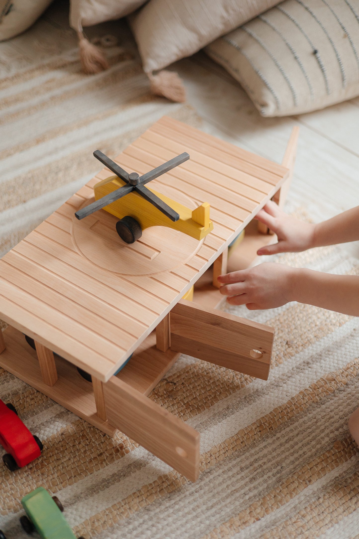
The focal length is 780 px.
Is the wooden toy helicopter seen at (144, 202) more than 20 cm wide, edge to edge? No
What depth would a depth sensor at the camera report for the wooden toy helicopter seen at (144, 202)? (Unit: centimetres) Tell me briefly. Approximately 103.7 cm.
